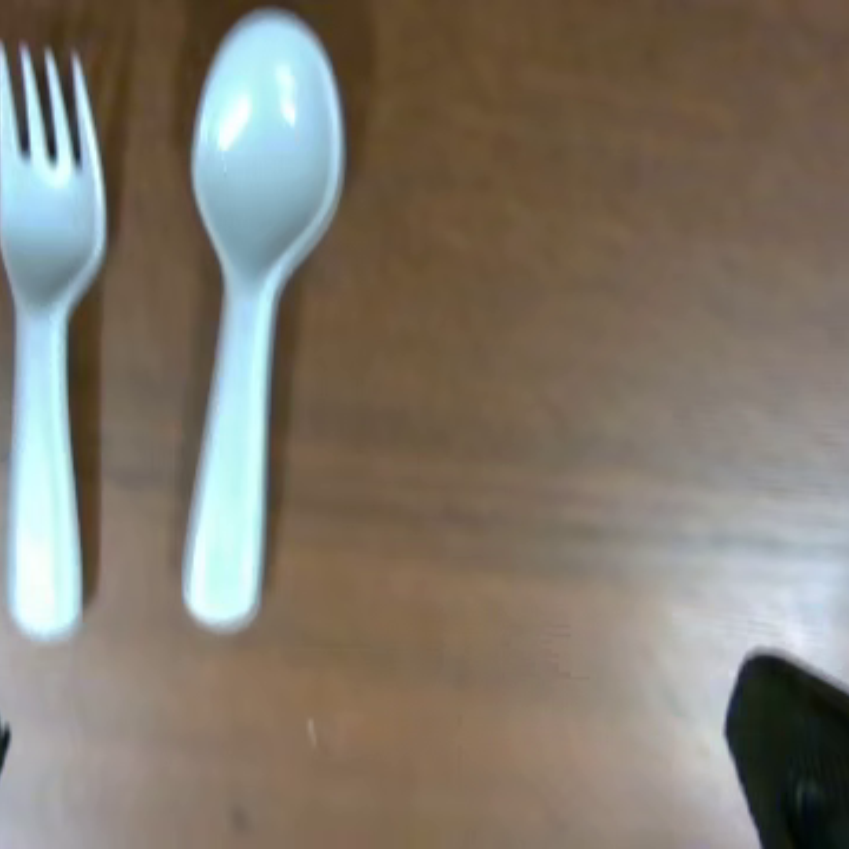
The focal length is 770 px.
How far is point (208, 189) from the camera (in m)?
0.177
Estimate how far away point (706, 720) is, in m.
0.240
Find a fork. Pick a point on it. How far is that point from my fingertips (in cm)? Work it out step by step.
Where the fingertips would meet: pixel (366, 698), depth ≈ 9.5 cm
Fork: pixel (53, 220), depth ≈ 18.2 cm
Forward = object depth − fingertip depth = 18.2 − 9.5 = 8.7 cm
Right of the fingertips ≈ -7.6 cm
Down from the fingertips ≈ -8.3 cm
Total distance = √(forward² + right² + down²) = √(8.7² + (-7.6)² + (-8.3)²) = 14.2 cm
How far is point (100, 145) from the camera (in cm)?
18.0
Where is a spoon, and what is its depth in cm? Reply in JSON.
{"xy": [267, 140], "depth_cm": 17.2}
